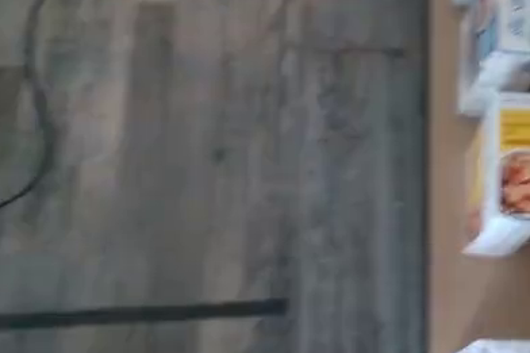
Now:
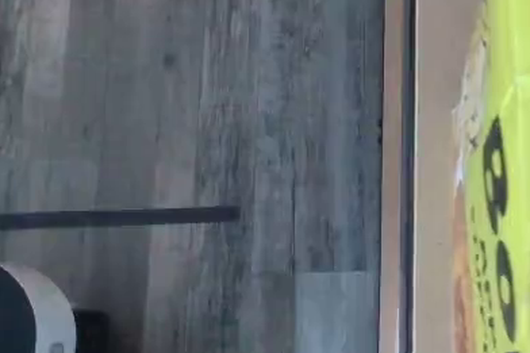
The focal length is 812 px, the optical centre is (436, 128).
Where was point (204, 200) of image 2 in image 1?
[253, 293]
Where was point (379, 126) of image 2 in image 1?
[421, 217]
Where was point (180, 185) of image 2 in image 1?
[229, 278]
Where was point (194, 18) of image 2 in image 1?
[244, 113]
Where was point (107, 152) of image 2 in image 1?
[158, 245]
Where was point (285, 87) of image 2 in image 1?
[332, 180]
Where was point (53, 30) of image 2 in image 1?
[107, 125]
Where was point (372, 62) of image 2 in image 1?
[415, 157]
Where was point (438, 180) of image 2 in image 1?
out of view
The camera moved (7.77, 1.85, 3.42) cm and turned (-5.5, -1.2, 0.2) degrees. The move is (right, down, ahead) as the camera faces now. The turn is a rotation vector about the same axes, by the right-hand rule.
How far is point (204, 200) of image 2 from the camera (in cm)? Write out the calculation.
Same point in image 1: (253, 293)
Lens distortion: small
Corrected for the turn = (253, 293) rotated by (5.5, 1.2, -0.2) degrees = (274, 213)
Parallax in x = 274 - 204 = 70 px
Pixels from centre = 274 - 436 = -162 px
Depth = (focal length * move right - pixels from centre * move ahead) / parallax = (812 * 7.77 - (-162) * 3.42) / 70 = (6309.24 - (-554.04)) / 70 = 6863.28 / 70 = 98.0 cm
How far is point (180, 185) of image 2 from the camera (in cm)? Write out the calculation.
Same point in image 1: (229, 278)
Lens distortion: small
Corrected for the turn = (229, 278) rotated by (5.5, 1.2, -0.2) degrees = (250, 199)
Parallax in x = 250 - 180 = 70 px
Pixels from centre = 250 - 436 = -186 px
Depth = (focal length * move right - pixels from centre * move ahead) / parallax = (812 * 7.77 - (-186) * 3.42) / 70 = (6309.24 - (-636.12)) / 70 = 6945.36 / 70 = 99.2 cm
